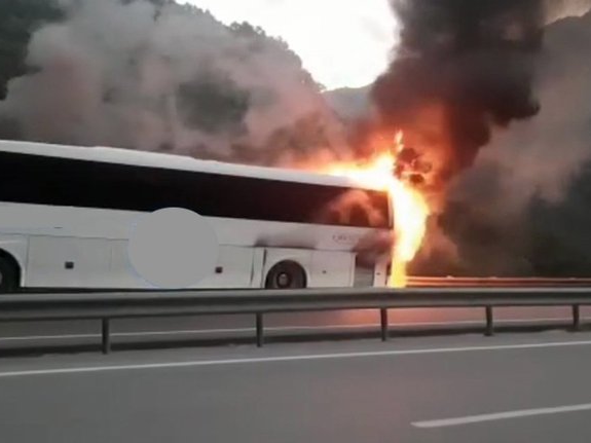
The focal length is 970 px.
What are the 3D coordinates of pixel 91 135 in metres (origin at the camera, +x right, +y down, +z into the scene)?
(-2.55, -1.08, 12.18)

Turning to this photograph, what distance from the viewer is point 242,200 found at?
42.9 feet

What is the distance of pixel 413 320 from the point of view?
1420 centimetres

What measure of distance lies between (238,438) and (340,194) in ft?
26.1

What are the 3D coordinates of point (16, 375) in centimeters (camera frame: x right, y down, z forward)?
(-230, 127, 805)

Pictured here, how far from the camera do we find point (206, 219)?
12.6 metres

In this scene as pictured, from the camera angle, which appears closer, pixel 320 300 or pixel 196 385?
pixel 196 385

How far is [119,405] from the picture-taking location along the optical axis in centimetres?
696

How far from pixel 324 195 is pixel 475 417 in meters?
6.94

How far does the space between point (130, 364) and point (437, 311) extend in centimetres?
801

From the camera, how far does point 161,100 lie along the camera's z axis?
497 inches

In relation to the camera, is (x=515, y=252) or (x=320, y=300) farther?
(x=515, y=252)

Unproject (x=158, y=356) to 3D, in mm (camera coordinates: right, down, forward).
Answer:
(-1336, 1316, 9493)

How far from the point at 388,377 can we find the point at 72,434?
11.1 feet

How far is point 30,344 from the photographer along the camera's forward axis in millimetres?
9615

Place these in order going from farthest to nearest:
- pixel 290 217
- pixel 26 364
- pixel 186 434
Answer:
pixel 290 217 > pixel 26 364 > pixel 186 434

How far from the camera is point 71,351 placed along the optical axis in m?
9.54

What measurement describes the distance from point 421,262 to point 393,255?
2.09 feet

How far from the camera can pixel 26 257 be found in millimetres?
11291

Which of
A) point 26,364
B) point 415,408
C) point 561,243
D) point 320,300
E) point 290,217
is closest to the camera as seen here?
point 415,408

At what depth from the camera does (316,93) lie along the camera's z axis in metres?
13.8

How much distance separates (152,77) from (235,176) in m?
1.72

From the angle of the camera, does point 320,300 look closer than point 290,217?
Yes
